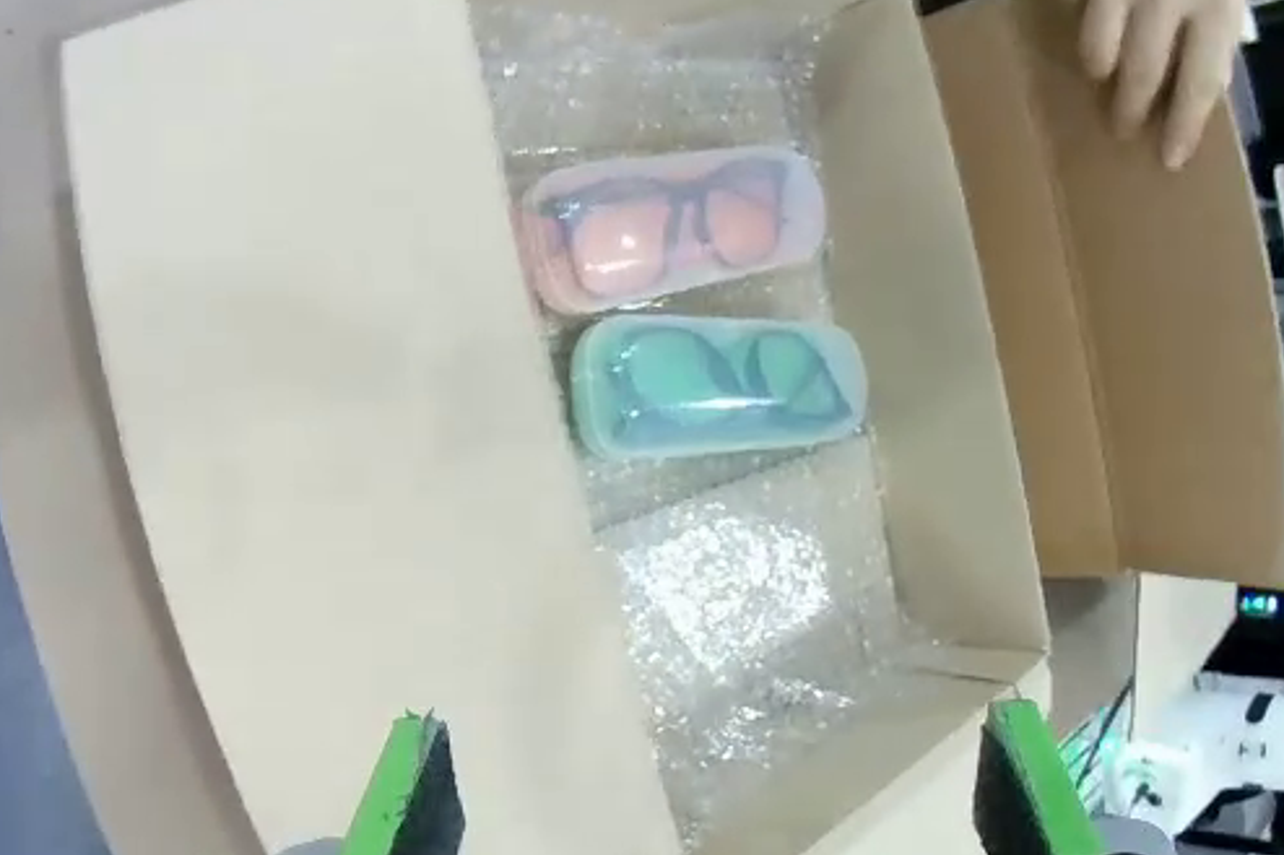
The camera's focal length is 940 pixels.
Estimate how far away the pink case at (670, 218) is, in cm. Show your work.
Real size ~ 5.9 cm
Edges: (656, 157), (686, 286)
Size in pixels = sqrt((686 - 656)**2 + (286 - 157)**2) = 132 px
Depth = focal length * real size / size in pixels = 940 * 5.9 / 132 = 42.0 cm
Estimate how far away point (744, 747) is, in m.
0.433
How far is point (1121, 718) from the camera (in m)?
1.018
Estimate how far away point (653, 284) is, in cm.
40.0
